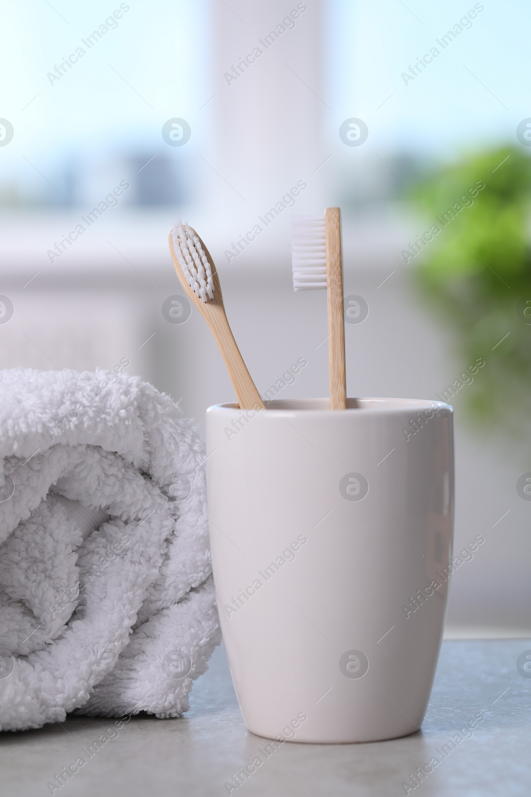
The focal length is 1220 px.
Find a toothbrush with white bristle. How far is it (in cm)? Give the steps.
Position in the image: (328, 277)
Opposite edges: (312, 217), (344, 408)
Size in the image = sqrt((344 - 312)**2 + (408 - 217)**2) = 194 px
Physical size ~ 6.3 cm
Depth = focal length * physical size / size in the image = 1220 * 6.3 / 194 = 39.6 cm
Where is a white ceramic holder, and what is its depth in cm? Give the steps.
Position in the image: (331, 561)
Opposite edges: (326, 398), (334, 740)
Size in the image = sqrt((334 - 326)**2 + (740 - 398)**2) = 342 px
Physical size ~ 10.4 cm
Depth = focal length * physical size / size in the image = 1220 * 10.4 / 342 = 37.1 cm
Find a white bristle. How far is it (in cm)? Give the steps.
Position in the image: (192, 261)
Opposite edges: (177, 220), (210, 299)
Size in the image = sqrt((210 - 177)**2 + (299 - 220)**2) = 86 px
Physical size ~ 2.8 cm
Depth = focal length * physical size / size in the image = 1220 * 2.8 / 86 = 39.7 cm
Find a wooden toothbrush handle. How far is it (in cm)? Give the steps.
Position in the image: (334, 309)
Opposite edges: (331, 207), (339, 408)
Size in the image = sqrt((339 - 331)**2 + (408 - 207)**2) = 201 px
Physical size ~ 6.5 cm
Depth = focal length * physical size / size in the image = 1220 * 6.5 / 201 = 39.5 cm
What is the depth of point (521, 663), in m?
0.461
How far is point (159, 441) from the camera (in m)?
0.405
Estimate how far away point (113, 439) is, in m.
0.391
